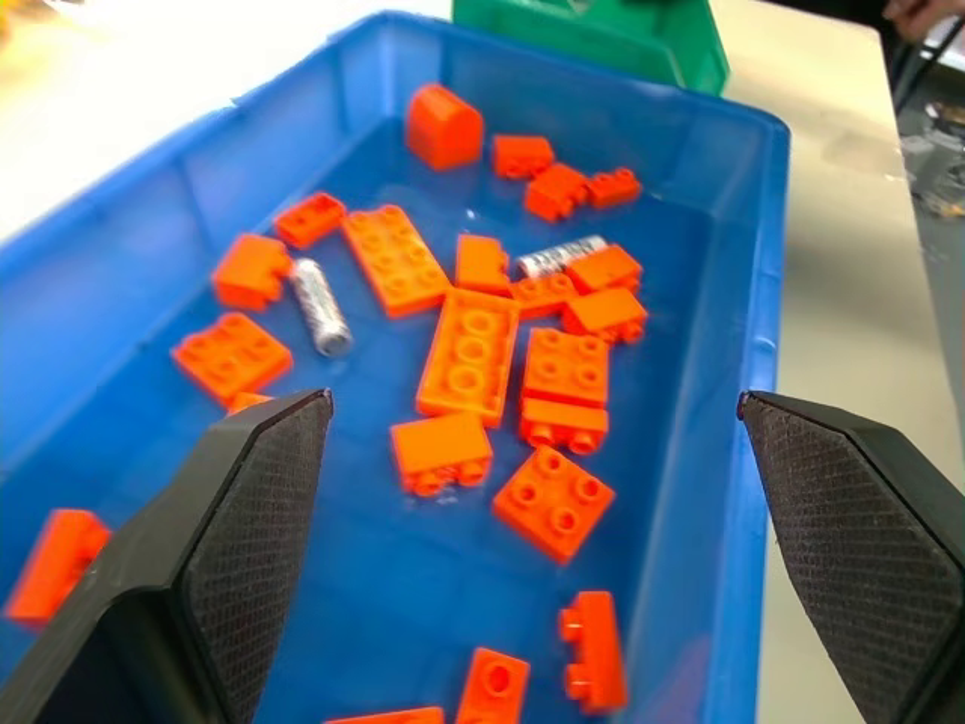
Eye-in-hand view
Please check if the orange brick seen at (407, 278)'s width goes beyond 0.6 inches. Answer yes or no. Yes
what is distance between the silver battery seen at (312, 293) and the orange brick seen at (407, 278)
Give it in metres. ~0.040 metres
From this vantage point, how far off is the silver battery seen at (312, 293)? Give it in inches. Approximately 9.4 inches.
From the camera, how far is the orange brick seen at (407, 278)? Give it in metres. Looks like 0.253 metres.
